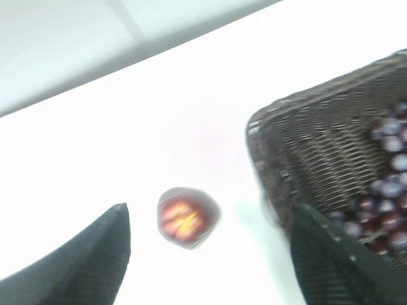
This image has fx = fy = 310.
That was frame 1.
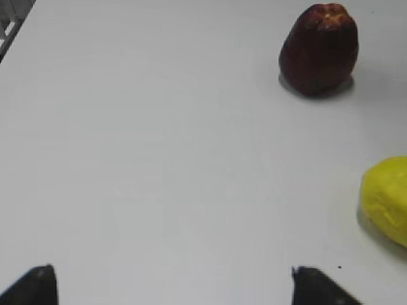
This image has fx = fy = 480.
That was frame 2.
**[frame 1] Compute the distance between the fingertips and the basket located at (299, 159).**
Roughly 0.258 meters

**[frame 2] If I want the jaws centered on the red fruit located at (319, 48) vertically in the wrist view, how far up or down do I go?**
Up 0.012 meters

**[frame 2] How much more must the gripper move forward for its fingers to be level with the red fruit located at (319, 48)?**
Roughly 0.418 meters

